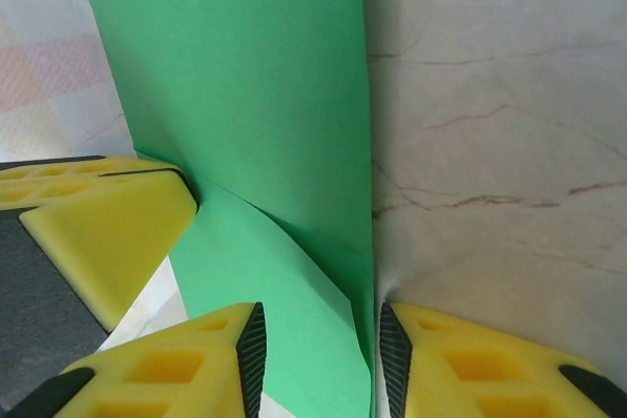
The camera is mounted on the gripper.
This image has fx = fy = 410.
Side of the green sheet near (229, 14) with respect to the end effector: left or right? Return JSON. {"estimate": "left"}
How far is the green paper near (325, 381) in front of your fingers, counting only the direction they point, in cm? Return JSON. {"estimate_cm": 1.2}
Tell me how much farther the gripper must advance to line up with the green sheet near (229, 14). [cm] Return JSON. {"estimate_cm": 1.8}
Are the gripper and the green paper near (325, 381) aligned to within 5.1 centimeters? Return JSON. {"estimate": true}
